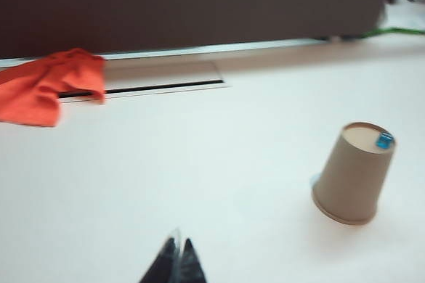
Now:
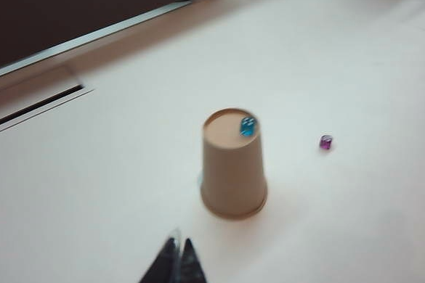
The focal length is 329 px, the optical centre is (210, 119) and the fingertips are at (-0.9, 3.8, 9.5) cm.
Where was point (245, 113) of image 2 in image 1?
[384, 130]
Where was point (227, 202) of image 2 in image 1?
[339, 202]
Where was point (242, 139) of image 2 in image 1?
[377, 148]
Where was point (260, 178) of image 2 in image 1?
[376, 195]
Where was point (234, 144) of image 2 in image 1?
[369, 149]
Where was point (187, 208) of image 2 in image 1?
[298, 200]
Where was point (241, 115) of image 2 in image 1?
[380, 131]
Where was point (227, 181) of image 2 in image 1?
[348, 181]
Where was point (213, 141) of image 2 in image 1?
[349, 141]
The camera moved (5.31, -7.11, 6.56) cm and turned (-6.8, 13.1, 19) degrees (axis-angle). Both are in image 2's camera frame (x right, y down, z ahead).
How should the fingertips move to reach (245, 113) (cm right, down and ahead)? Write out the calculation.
In image 1: (384, 130)
Lens distortion: small
Without the rotation = (384, 130) rotated by (6.8, -13.1, -19) degrees = (288, 51)
Parallax in y = 51 - 113 = -62 px
Pixels from centre = 51 - 119 = -68 px
Depth = (focal length * move down - pixels from centre * move ahead) / parallax = (329 * (-7.11) - (-68) * 6.56) / (-62) = (-2339.19 - (-446.08)) / (-62) = -1893.11 / (-62) = 30.5 cm
Right of the camera = (x - centre x) * depth / focal length = (245 - 210) * 30.5 / 329 = 3.2 cm
Down from the camera = (y - centre y) * depth / focal length = (113 - 119) * 30.5 / 329 = -0.6 cm
From the fingertips = (right, down, depth) - fingertips = (3.2, -0.6, 30.5) - (-0.9, 3.8, 9.5) = (4.1, -4.4, 21.0) cm
Would the fingertips close on that exact spot? no
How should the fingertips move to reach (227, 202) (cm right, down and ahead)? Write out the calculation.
In image 1: (339, 202)
Lens distortion: small
Without the rotation = (339, 202) rotated by (6.8, -13.1, -19) degrees = (270, 127)
Parallax in y = 127 - 202 = -75 px
Pixels from centre = 127 - 119 = 8 px
Depth = (focal length * move down - pixels from centre * move ahead) / parallax = (329 * (-7.11) - 8 * 6.56) / (-75) = (-2339.19 - 52.48) / (-75) = -2391.67 / (-75) = 31.9 cm
Right of the camera = (x - centre x) * depth / focal length = (227 - 210) * 31.9 / 329 = 1.6 cm
Down from the camera = (y - centre y) * depth / focal length = (202 - 119) * 31.9 / 329 = 8.0 cm
From the fingertips = (right, down, depth) - fingertips = (1.6, 8.0, 31.9) - (-0.9, 3.8, 9.5) = (2.5, 4.2, 22.4) cm
Would the fingertips close on that exact spot? no
